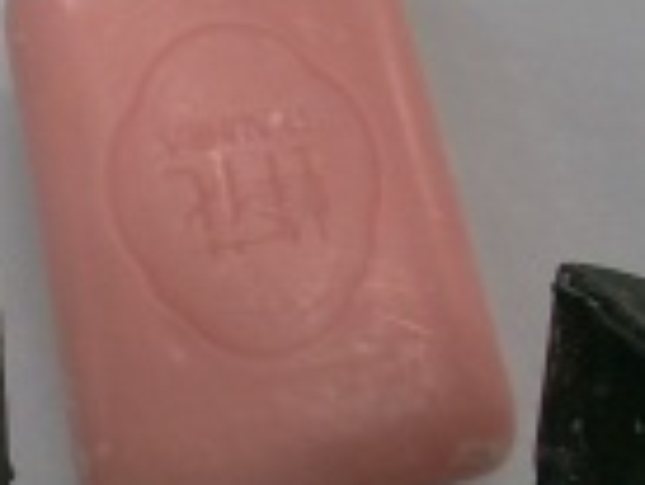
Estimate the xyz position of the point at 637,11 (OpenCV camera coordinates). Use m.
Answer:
(0.047, -0.035, 0.165)

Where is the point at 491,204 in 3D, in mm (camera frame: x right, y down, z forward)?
(24, -5, 153)

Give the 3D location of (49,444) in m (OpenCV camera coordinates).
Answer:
(-0.038, 0.028, 0.138)

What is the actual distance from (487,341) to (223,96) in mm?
43

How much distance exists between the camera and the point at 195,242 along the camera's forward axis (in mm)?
119

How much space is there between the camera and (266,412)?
0.12m

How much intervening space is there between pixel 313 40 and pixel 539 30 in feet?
0.16

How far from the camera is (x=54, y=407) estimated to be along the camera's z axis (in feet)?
0.46

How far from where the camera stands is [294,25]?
5.06 inches

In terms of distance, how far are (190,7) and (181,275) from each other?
0.04 metres

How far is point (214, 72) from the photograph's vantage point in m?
0.13

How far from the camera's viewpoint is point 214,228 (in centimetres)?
12.0

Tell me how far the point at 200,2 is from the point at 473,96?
4.9 cm

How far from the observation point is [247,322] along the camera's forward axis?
0.12 m

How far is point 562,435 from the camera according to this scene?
0.367ft

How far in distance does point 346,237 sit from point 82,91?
0.04 m

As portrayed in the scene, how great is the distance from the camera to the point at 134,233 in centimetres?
11.9

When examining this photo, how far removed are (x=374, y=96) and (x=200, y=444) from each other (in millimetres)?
47
